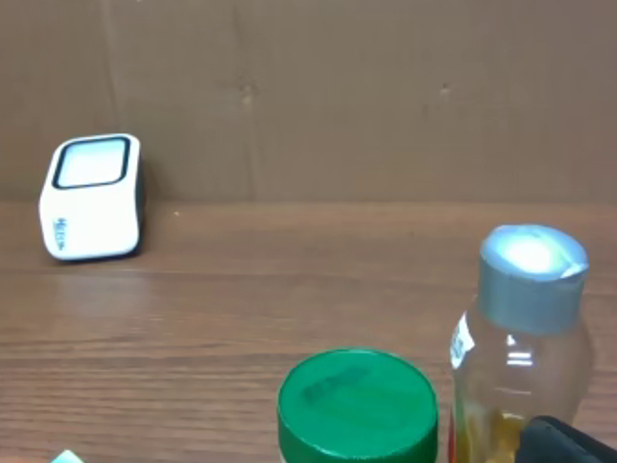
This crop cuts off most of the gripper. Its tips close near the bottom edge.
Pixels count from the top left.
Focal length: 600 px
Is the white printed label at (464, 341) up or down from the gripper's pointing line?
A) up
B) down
B
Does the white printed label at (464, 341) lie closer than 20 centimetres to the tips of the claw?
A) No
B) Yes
B
